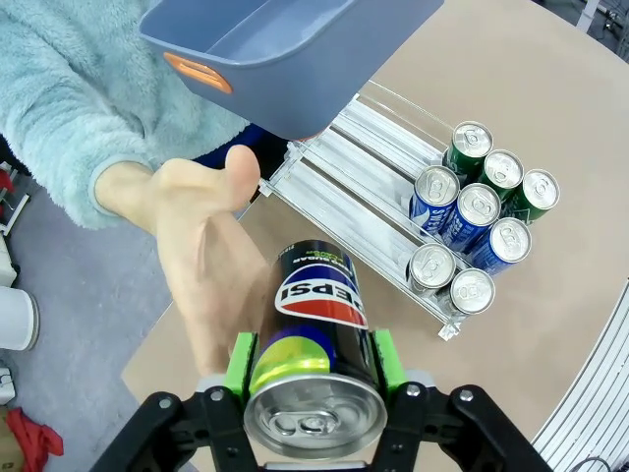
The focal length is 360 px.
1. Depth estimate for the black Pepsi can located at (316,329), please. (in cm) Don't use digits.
twelve centimetres
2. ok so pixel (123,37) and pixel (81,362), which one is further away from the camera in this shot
pixel (81,362)
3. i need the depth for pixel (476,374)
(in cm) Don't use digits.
forty-five centimetres
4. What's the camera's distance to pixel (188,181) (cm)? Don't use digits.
twenty-two centimetres
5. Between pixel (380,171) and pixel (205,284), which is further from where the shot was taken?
pixel (380,171)
